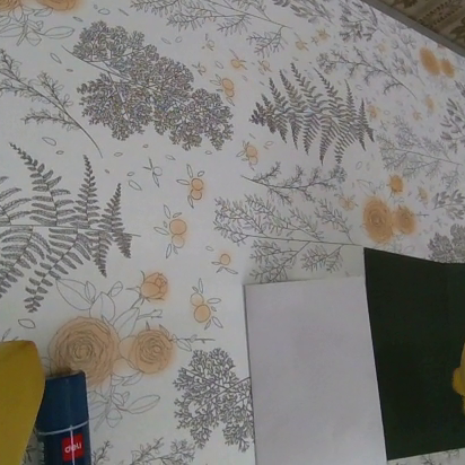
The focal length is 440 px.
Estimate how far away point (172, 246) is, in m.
0.301
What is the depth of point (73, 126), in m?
0.285
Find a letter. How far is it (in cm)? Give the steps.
Pixel: (315, 371)
Edge pixels: (252, 380), (375, 371)
Apparent size = √((375 − 252)² + (380 − 371)²) = 123 px
Physical size ≈ 8.4 cm
Distance from the camera = focal length × physical size / apparent size = 440 × 8.4 / 123 = 30.0 cm
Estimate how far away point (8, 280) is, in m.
0.242
